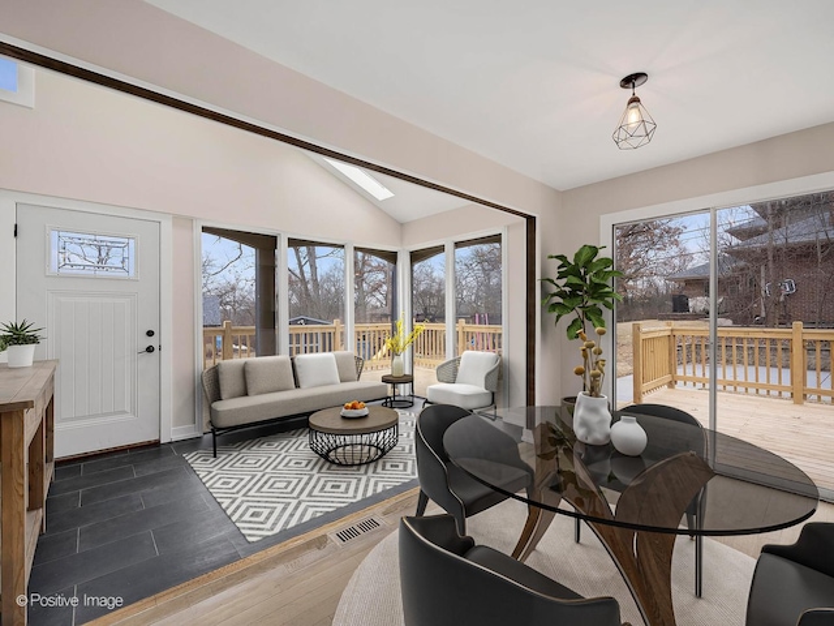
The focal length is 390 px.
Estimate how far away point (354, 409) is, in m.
3.381
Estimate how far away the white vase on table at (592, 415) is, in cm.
176.5
